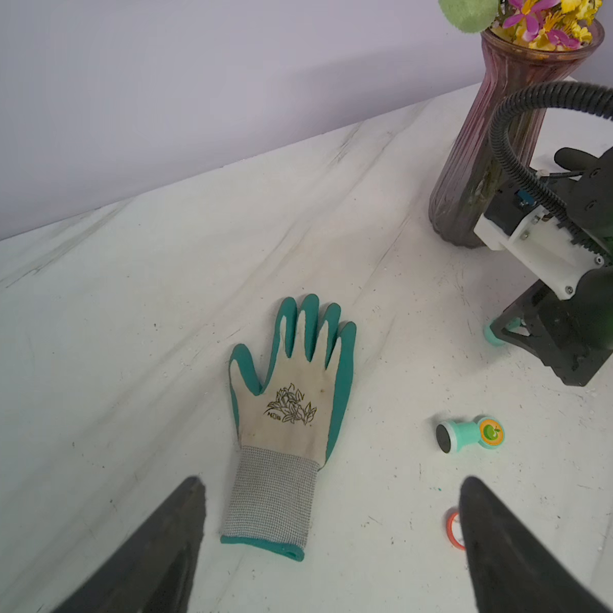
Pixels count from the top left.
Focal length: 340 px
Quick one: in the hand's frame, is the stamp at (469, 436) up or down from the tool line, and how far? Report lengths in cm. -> Shift 15.9 cm down.
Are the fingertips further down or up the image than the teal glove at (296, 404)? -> The fingertips are further down in the image.
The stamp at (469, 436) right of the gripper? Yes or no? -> yes
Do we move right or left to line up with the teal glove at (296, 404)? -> Left, that's it.
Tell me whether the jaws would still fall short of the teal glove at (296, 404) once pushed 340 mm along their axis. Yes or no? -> no
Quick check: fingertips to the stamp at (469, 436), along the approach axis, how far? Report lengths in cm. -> Roughly 16.8 cm.
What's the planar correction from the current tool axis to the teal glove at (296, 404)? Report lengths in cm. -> Shift 4.0 cm left and 14.5 cm down.
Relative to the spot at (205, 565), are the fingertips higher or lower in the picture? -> In the picture, the fingertips appear higher than the spot at (205, 565).
